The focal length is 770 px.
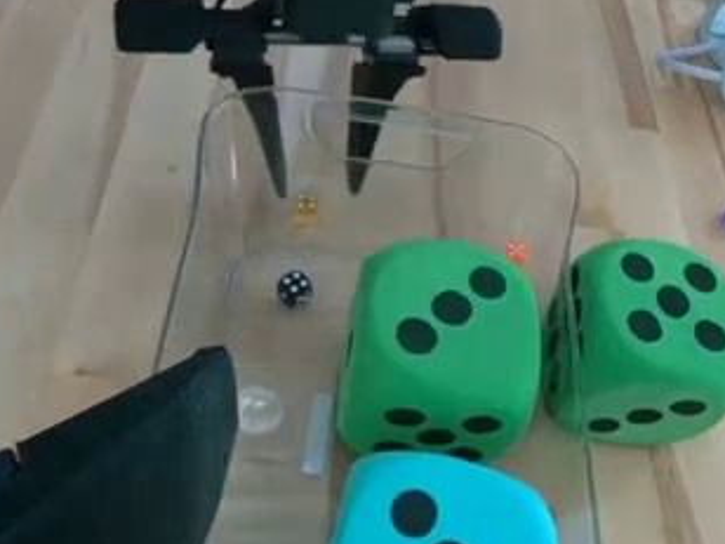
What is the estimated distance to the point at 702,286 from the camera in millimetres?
351

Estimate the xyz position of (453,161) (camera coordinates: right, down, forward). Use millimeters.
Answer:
(58, -70, 485)

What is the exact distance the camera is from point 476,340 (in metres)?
0.313

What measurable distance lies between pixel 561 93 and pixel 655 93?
7.9 cm

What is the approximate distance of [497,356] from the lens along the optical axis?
31.1 centimetres

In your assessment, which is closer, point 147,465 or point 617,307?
point 147,465

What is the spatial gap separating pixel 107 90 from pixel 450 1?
10.27 inches

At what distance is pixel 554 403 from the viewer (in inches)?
14.82

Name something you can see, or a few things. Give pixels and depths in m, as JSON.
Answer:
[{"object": "tiny black die", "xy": [293, 288], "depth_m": 0.398}]

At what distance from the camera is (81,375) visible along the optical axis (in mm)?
375

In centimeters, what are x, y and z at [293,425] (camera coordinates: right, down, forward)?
(-3.2, 7.2, 37.3)

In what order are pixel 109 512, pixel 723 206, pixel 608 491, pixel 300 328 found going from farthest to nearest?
1. pixel 723 206
2. pixel 300 328
3. pixel 608 491
4. pixel 109 512

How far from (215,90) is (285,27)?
133mm

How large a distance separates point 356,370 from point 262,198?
0.165 metres

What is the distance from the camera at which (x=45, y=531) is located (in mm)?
70

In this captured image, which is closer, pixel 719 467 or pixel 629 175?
pixel 719 467

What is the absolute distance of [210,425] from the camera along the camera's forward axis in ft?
0.328

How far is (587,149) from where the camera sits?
1.666 ft
